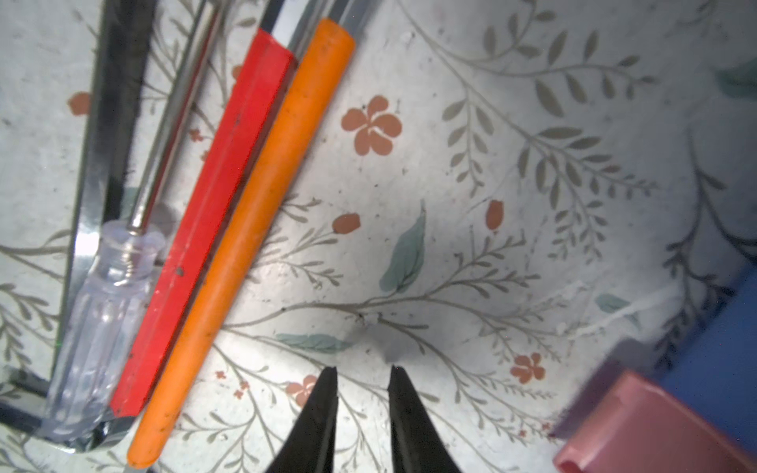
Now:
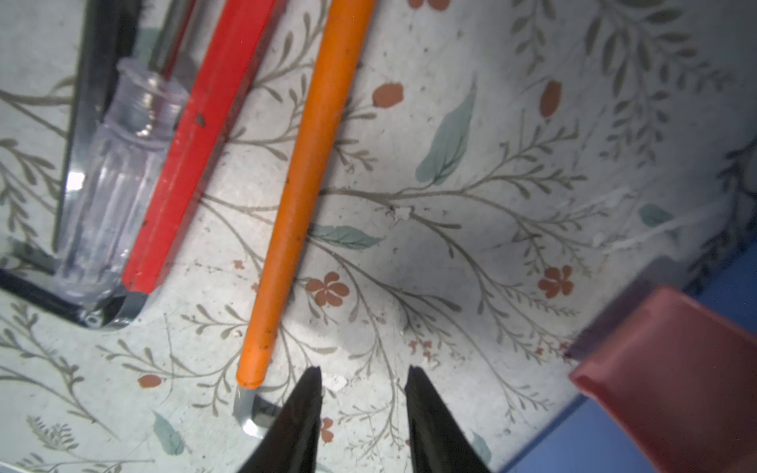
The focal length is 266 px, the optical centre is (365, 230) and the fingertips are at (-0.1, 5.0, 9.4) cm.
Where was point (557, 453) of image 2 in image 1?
out of view
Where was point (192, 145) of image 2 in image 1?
[172, 291]
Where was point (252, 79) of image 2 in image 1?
[227, 223]
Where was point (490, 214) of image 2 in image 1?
[454, 313]
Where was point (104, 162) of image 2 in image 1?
[87, 311]
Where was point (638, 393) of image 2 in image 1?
out of view
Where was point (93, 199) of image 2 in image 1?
[78, 342]
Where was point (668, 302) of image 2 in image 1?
[636, 389]
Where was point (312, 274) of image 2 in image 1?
[290, 378]
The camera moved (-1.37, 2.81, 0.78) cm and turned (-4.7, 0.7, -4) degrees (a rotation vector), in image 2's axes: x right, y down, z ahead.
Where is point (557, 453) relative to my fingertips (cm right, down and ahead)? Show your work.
Same point in image 1: out of view, so can't triangulate
Depth by eye ≈ 11.9 cm
Right of the camera ≈ 8.7 cm
Down from the camera ≈ 9.4 cm
From the fingertips = (right, down, depth) - fingertips = (8.7, 9.4, 11.9) - (-0.1, 5.0, 9.4) = (8.8, 4.4, 2.5) cm
Is that point where the fingertips would close? no
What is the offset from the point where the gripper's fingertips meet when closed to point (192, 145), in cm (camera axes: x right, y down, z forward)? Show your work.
Same point in image 1: (172, 291)
Lens distortion: small
Corrected for the turn = (172, 291) rotated by (4.7, -0.7, 4) degrees = (167, 255)
Disparity in y = 255 - 145 = 110 px
Pixels from centre = 255 - 230 = 25 px
Depth = (focal length × move down - pixels from centre × move ahead) / disparity = (266 × 2.81 - 25 × 0.78) / 110 = (747.46 - 19.5) / 110 = 727.96 / 110 = 6.6 cm
Right of the camera = (x - centre x) × depth / focal length = (192 - 365) × 6.6 / 266 = -4.3 cm
Down from the camera = (y - centre y) × depth / focal length = (145 - 230) × 6.6 / 266 = -2.1 cm
From the fingertips = (right, down, depth) - fingertips = (-4.3, -2.1, 6.6) - (-0.1, 5.0, 9.4) = (-4.2, -7.1, -2.8) cm
Is that point where the fingertips would close? no
